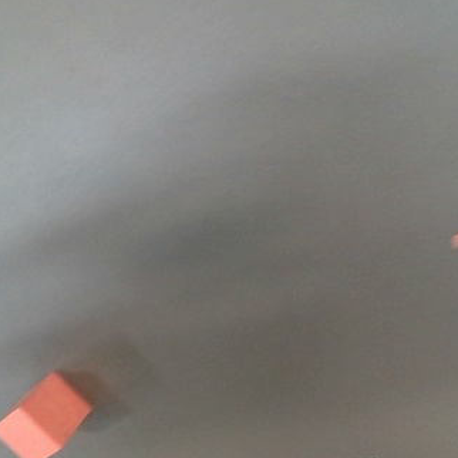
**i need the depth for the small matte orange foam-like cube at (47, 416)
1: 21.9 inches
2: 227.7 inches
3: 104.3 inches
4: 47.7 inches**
1: 21.9 inches

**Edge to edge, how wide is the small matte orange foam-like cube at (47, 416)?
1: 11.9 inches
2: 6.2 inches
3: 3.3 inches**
3: 3.3 inches

